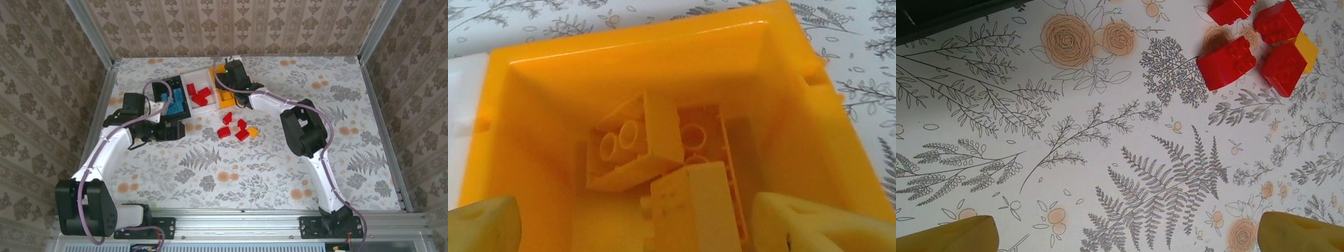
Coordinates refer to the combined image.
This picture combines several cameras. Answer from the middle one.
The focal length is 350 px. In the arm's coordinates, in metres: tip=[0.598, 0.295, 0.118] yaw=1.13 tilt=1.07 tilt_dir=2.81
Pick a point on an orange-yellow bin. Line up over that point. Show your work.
Orange-yellow bin: at (638, 54)
Spot straight below the gripper: (659, 241)
Gap right in the picture ≈ 0.001 m
Gap up in the picture ≈ 0.061 m
Picture right, in the arm's axes = (cos(yaw), sin(yaw)) = (cos(1.13), sin(1.13)) = (0.427, 0.904)
Picture up, in the arm's axes = (-sin(yaw), cos(yaw)) = (-0.904, 0.427)
Move = gap right * picture right + gap up * picture up = 0.001 * (0.427, 0.904) + 0.061 * (-0.904, 0.427) = (-0.055, 0.027) m
Target = tip + move = (0.598, 0.295) + (-0.055, 0.027) = (0.543, 0.322) m
Length of the move = sqrt((-0.055)^2 + 0.027^2) = 0.061 m
Already lined up (within 0.02 m)? 0.061 >= 0.02, so no
